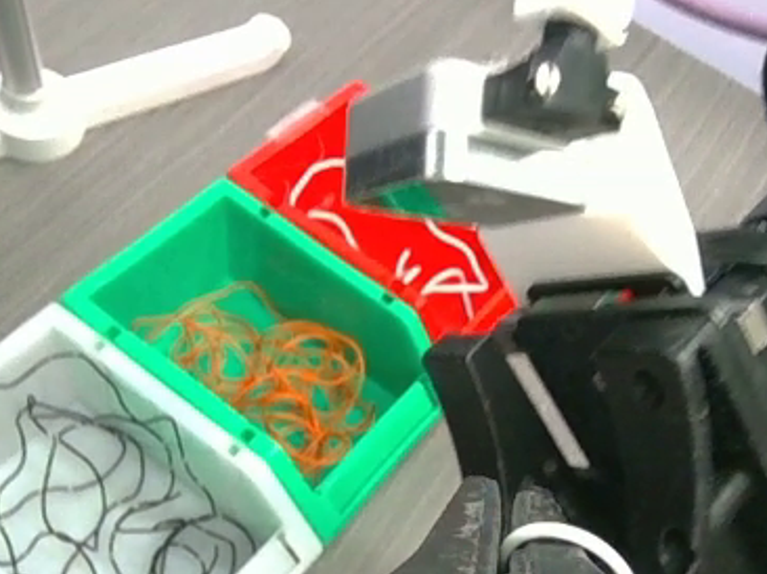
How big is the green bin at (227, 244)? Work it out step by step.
Physical size ≈ 18.4 cm
Opposite edges: (154, 231), (404, 457)
Size in the image = √((404 − 154)² + (457 − 231)²) = 337 px
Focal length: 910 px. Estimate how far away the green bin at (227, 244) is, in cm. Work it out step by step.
Distance = focal length × physical size / size in the image = 910 × 18.4 / 337 = 49.7 cm
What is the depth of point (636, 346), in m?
0.17
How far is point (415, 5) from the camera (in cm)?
75.8
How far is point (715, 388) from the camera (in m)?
0.17
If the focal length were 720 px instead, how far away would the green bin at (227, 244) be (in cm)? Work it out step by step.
Distance = focal length × physical size / size in the image = 720 × 18.4 / 337 = 39.3 cm
